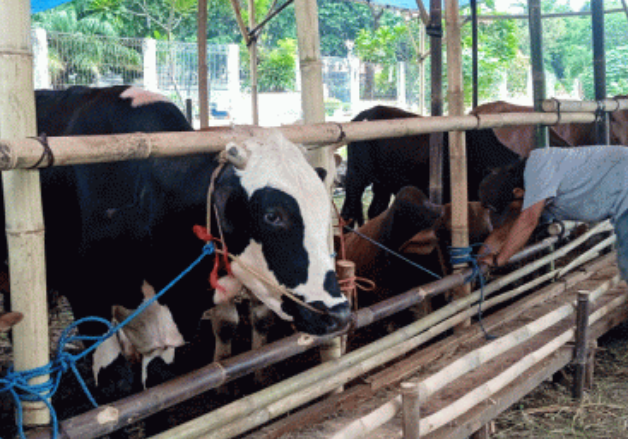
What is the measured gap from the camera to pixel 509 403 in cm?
382

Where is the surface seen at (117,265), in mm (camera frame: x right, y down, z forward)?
(-904, 211, 3608)

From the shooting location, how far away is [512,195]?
5.40m

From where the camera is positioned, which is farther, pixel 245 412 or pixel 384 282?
pixel 384 282

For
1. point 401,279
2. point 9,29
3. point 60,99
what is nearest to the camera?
point 9,29

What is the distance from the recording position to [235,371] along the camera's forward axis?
9.79 ft

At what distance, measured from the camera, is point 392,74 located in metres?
32.9

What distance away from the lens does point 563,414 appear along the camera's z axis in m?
4.54

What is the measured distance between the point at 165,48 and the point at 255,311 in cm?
1618

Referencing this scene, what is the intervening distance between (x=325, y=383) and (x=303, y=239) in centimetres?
69

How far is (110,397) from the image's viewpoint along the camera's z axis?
12.9ft

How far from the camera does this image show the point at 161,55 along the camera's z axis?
1978cm

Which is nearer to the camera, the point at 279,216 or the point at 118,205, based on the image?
the point at 279,216

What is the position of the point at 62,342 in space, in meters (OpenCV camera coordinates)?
(-0.76, 0.37, 2.35)

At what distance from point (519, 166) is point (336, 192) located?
7.45m

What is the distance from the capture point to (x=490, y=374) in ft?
13.0

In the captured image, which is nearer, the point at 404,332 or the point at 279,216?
the point at 279,216

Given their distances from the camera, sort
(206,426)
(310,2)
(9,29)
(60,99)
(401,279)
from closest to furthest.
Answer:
1. (9,29)
2. (206,426)
3. (310,2)
4. (60,99)
5. (401,279)

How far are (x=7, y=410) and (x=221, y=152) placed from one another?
1.84 meters

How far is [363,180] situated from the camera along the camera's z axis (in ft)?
26.8

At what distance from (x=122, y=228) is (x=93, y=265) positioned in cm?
27

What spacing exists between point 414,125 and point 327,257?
3.79 ft

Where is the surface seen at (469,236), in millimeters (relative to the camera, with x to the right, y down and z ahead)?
(1034, 119, 5464)
